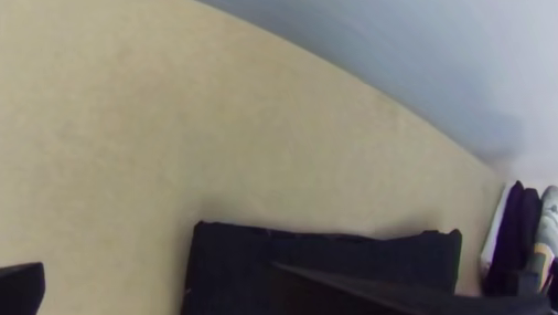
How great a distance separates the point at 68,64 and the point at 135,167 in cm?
8.8

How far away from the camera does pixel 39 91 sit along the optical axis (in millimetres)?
216

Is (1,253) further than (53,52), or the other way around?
(53,52)

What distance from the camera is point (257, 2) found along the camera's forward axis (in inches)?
18.70

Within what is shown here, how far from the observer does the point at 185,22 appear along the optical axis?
0.288 metres

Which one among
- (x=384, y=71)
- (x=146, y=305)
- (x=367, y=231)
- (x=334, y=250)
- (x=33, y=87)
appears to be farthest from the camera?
(x=384, y=71)

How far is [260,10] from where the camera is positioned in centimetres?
49.0

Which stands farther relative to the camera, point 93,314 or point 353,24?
point 353,24

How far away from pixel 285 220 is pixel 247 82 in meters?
0.120

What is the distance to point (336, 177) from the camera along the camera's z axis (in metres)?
0.365

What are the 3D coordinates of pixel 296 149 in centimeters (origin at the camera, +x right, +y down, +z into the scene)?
(1.5, -0.7, 33.8)

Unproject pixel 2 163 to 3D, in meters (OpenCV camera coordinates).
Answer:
(-0.174, 0.002, 0.196)

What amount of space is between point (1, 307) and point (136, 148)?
19.9 cm

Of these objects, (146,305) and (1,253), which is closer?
(1,253)

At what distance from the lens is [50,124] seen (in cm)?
21.8

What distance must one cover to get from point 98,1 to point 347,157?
0.266 meters

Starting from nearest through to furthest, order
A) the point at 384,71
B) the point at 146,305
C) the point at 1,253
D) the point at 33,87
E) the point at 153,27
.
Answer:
1. the point at 1,253
2. the point at 33,87
3. the point at 146,305
4. the point at 153,27
5. the point at 384,71

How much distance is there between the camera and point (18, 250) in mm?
196

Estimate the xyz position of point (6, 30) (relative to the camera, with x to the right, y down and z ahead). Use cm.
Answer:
(-18.1, -9.4, 20.4)

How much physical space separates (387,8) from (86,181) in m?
0.416

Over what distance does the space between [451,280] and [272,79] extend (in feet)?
1.188

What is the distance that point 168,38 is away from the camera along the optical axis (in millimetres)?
277

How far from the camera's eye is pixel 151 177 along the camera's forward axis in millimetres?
258
